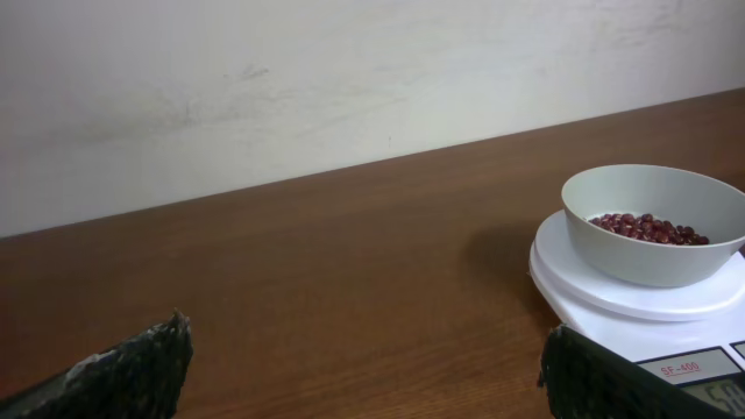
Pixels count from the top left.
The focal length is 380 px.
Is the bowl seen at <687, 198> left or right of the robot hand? right
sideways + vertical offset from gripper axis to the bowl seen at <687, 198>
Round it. right 10 inches, down 2 inches
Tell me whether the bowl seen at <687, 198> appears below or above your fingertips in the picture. above
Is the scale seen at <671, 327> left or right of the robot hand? right
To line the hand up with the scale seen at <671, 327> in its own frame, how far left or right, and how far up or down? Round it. right 8 inches, down 4 inches
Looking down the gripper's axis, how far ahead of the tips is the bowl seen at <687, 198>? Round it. about 8 inches
